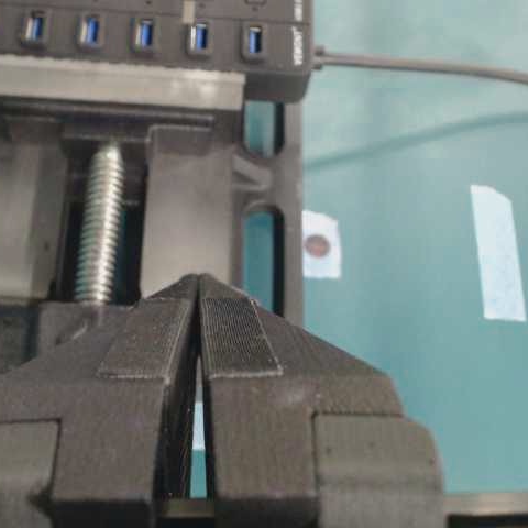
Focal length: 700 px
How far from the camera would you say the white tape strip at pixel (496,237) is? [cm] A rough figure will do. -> 30cm.
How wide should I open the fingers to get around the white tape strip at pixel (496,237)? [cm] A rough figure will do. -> 2cm.
